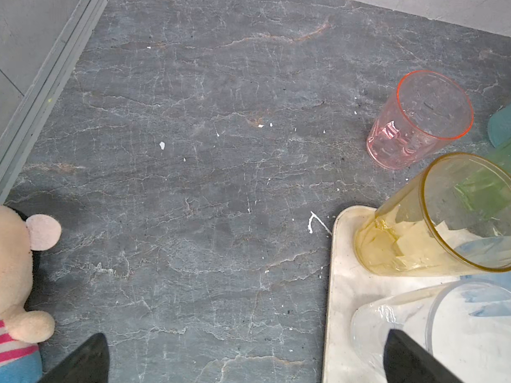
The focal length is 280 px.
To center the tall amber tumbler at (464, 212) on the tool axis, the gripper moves 184 mm to the right and 33 mm down.
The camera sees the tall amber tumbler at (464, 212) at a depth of 239 mm.
